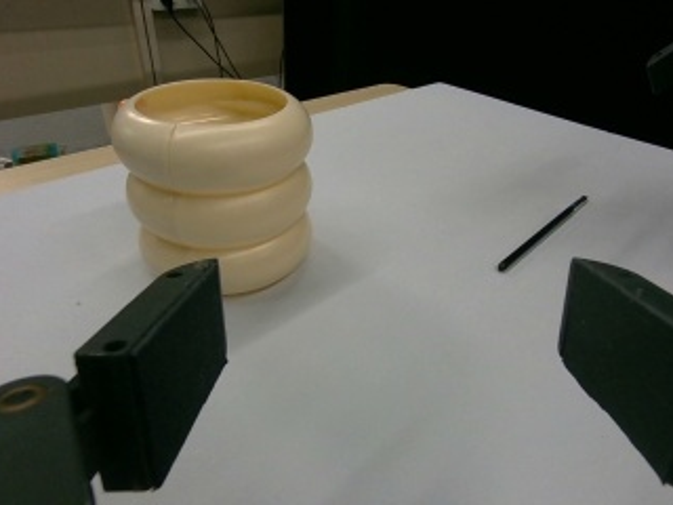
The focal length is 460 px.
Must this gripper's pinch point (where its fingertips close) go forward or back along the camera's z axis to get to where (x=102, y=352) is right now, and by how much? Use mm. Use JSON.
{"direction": "back", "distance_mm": 47}

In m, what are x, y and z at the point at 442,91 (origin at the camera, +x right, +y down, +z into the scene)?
(0.153, -0.231, 0.648)

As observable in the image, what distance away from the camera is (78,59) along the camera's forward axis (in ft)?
4.834

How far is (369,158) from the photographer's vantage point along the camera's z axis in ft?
1.435

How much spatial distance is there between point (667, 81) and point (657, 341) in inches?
12.00

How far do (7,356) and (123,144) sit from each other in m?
0.116

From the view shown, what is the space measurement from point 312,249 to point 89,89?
5.096 ft

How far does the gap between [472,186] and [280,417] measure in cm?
27.8

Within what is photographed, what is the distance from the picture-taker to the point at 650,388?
74 mm

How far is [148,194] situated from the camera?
0.233m

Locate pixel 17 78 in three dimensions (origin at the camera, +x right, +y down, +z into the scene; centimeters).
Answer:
(-96.4, -52.6, 141.9)

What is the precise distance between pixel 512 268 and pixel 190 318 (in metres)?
0.260

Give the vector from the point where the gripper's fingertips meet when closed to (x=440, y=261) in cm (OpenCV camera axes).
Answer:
(5.5, -0.1, 19.1)

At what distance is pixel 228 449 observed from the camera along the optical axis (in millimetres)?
188

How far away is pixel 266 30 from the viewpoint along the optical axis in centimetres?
172.6

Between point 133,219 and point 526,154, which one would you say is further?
point 526,154

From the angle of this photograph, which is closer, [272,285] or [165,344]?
[165,344]

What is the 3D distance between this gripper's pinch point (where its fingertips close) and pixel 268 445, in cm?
11.5

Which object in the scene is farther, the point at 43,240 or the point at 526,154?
the point at 526,154

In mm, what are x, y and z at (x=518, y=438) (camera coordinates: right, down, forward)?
(80, 82, 197)

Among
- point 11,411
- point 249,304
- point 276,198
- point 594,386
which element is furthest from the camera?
point 249,304

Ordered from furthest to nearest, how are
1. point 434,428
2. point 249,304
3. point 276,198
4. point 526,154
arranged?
point 526,154 > point 249,304 > point 276,198 > point 434,428

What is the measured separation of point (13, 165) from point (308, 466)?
205.4 cm

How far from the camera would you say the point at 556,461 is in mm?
188

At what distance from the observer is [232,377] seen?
0.717 ft

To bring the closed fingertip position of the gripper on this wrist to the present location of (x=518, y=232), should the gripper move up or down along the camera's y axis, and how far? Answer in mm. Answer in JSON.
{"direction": "up", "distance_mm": 23}

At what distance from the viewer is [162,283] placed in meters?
0.089
